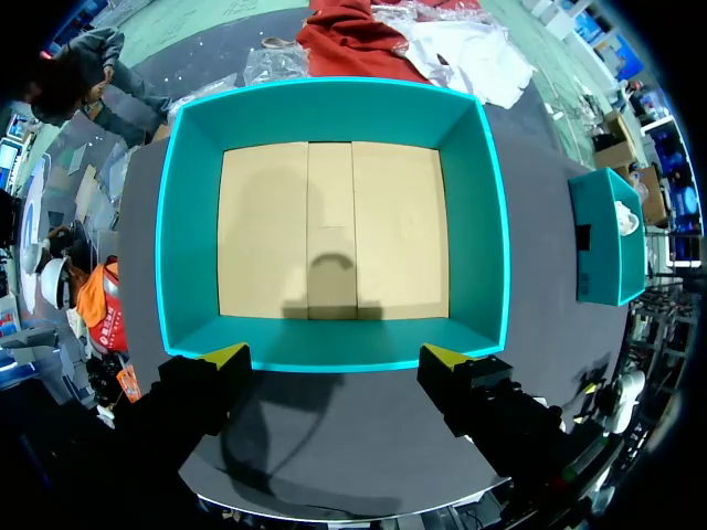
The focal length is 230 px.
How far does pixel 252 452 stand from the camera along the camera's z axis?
331mm

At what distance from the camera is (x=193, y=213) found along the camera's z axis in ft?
0.846

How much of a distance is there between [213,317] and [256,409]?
0.598ft

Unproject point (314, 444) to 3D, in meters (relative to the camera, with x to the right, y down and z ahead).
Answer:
(-0.053, 0.336, 0.334)

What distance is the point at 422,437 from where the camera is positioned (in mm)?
338

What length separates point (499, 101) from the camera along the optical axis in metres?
0.342

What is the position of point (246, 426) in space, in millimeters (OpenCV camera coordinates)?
(-180, 307, 331)

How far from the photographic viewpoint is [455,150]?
0.903 feet

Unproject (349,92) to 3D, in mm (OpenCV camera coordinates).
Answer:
(7, -191, 211)

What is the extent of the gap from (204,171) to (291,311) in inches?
9.44

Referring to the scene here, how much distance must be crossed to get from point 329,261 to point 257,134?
0.709 ft

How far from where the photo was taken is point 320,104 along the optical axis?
23.3 cm

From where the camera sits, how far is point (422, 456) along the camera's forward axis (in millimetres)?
338

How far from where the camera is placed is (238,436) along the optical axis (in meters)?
0.331

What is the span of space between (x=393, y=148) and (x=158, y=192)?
0.431m

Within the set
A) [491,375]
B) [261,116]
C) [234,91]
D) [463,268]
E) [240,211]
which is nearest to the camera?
[491,375]

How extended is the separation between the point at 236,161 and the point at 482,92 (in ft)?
1.699

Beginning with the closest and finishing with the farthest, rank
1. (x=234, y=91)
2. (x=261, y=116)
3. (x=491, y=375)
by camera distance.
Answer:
(x=491, y=375) < (x=234, y=91) < (x=261, y=116)

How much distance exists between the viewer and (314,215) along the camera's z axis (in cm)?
32.7

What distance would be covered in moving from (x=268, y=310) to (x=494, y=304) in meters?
0.294

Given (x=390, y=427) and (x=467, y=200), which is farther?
(x=390, y=427)

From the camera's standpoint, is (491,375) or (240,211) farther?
(240,211)

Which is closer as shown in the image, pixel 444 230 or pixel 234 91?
pixel 234 91
